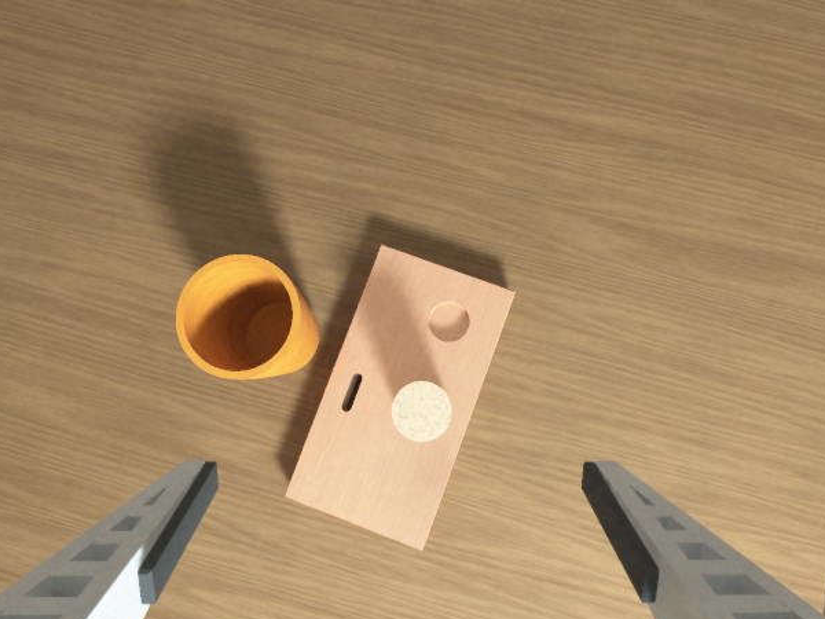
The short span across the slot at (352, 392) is 0.2 in.
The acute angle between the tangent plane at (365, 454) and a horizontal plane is 0 deg.
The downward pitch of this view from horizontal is 81 deg.
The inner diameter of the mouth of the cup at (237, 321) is 2.1 in.
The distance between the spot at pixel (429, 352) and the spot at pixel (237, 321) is 4.4 in.
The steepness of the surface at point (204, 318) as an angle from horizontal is 86 deg.
